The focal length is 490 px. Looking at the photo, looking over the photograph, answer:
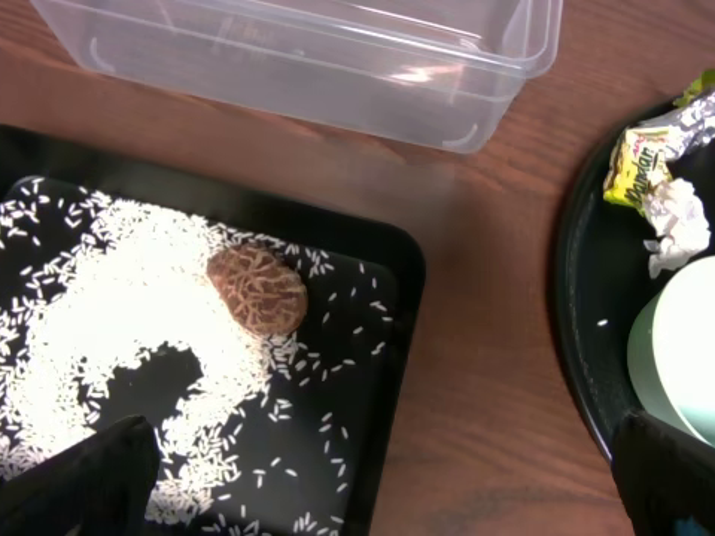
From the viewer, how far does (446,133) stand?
1.041 feet

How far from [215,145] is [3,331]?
0.16m

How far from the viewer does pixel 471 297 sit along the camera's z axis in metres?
0.30

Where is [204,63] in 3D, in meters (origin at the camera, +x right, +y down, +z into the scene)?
(-0.093, -0.126, 0.302)

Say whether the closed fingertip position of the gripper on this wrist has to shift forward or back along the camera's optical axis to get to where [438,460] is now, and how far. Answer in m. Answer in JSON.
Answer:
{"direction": "forward", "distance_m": 0.175}

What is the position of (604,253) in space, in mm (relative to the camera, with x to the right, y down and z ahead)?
(165, -9, 312)

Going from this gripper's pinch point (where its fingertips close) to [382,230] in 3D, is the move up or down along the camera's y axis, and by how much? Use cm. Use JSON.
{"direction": "up", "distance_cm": 5.6}

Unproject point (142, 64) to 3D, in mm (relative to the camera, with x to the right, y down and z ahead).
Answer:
(-138, -131, 319)

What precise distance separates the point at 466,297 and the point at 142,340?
19.4 centimetres

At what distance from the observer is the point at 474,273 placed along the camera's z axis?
0.31 meters

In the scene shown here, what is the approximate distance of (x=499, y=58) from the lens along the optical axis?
245 millimetres

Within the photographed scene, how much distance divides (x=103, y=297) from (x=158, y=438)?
0.290ft

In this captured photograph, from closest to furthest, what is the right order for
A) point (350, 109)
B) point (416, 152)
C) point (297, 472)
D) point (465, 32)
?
1. point (297, 472)
2. point (350, 109)
3. point (416, 152)
4. point (465, 32)

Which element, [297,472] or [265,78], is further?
[265,78]

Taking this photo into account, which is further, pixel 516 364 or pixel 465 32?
pixel 465 32

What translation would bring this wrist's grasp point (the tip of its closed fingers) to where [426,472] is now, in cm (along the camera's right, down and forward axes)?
(3.4, 8.1, 17.2)

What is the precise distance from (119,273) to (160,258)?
0.078ft

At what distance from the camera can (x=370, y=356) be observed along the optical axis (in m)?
0.28

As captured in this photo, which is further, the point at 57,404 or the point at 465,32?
the point at 465,32

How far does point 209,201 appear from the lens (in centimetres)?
30.3

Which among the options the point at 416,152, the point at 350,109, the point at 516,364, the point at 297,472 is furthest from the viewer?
the point at 416,152

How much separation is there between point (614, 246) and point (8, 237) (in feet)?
1.25

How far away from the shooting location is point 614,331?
0.30 metres

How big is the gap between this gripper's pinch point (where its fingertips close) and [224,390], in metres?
0.20

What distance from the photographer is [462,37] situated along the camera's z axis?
37.3 centimetres

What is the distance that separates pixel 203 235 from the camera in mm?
304

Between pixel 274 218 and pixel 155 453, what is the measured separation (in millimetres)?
210
